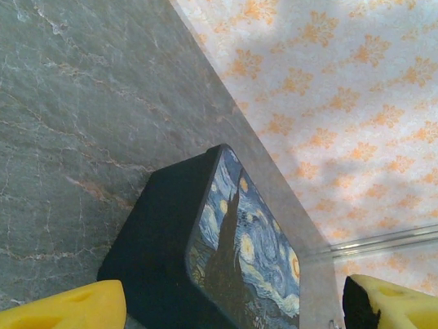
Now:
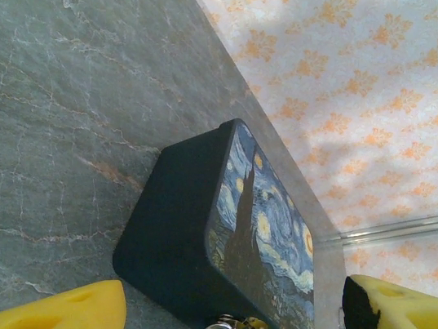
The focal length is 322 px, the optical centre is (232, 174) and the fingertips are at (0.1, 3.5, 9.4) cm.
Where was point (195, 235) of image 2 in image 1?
[177, 252]
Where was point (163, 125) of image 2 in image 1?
[150, 143]
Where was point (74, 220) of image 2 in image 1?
[60, 238]
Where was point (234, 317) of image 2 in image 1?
out of view
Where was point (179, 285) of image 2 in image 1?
[162, 301]
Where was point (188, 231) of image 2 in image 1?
[170, 248]
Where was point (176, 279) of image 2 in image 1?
[159, 295]
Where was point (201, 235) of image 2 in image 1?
[183, 251]
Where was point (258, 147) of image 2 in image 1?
[243, 171]
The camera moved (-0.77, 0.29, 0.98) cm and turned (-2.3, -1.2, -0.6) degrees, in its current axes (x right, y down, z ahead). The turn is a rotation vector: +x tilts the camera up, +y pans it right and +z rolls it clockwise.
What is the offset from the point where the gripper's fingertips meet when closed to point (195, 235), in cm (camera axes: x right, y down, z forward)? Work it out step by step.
Same point in image 1: (177, 252)
Lens distortion: small
Corrected for the turn = (177, 252) rotated by (2.3, 1.2, 0.6) degrees = (184, 238)
Disparity in x = 184 - 195 = -11 px
Pixels from centre = 184 - 232 = -48 px
Depth = (focal length * move right - pixels from centre * move ahead) / disparity = (322 * (-0.77) - (-48) * 0.98) / (-11) = (-247.94 - (-47.04)) / (-11) = -200.9 / (-11) = 18.3 cm
Right of the camera = (x - centre x) * depth / focal length = (195 - 232) * 18.3 / 322 = -2.1 cm
Down from the camera = (y - centre y) * depth / focal length = (235 - 174) * 18.3 / 322 = 3.5 cm
Offset = (right, down, depth) - fingertips = (-2.1, 3.5, 18.3) - (0.1, 3.5, 9.4) = (-2.2, 0.0, 8.9) cm
Would the fingertips close on that exact spot? no
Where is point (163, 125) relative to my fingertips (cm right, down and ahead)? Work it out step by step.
Same point in image 1: (150, 143)
Lens distortion: small
Corrected for the turn = (150, 143) rotated by (2.3, 1.2, 0.6) degrees = (157, 129)
Disparity in x = 157 - 163 = -6 px, too small to triangulate
Depth by eye: about 28.9 cm
Right of the camera = (x - centre x) * depth / focal length = (163 - 232) * 28.9 / 322 = -6.2 cm
Down from the camera = (y - centre y) * depth / focal length = (125 - 174) * 28.9 / 322 = -4.4 cm
Offset = (right, down, depth) - fingertips = (-6.2, -4.4, 28.9) - (0.1, 3.5, 9.4) = (-6.3, -7.9, 19.5) cm
Would the fingertips close on that exact spot? no
